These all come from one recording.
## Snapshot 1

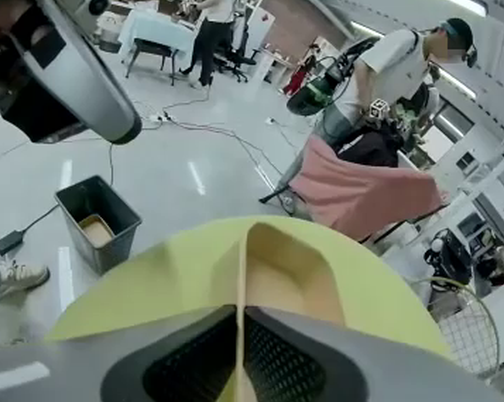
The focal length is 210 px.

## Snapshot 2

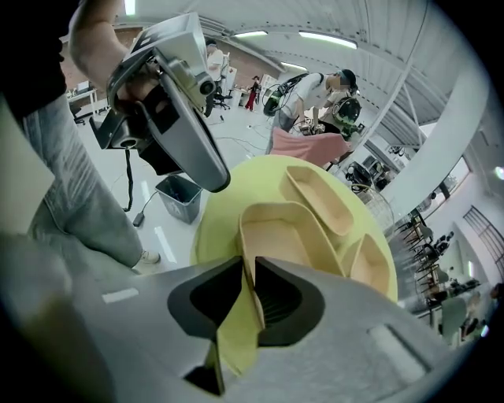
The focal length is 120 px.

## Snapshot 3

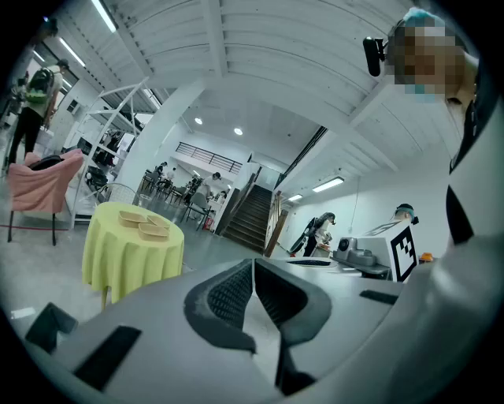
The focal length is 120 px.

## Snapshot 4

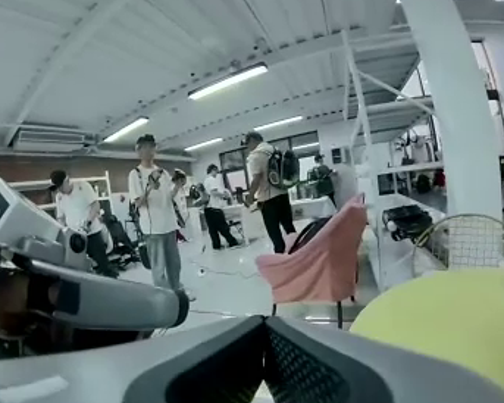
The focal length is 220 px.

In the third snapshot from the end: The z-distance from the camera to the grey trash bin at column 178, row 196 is 0.86 meters.
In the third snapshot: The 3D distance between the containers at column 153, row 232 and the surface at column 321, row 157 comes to 2.85 meters.
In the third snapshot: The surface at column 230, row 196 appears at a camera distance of 2.98 meters.
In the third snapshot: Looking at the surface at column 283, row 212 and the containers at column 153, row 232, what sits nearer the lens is the containers at column 153, row 232.
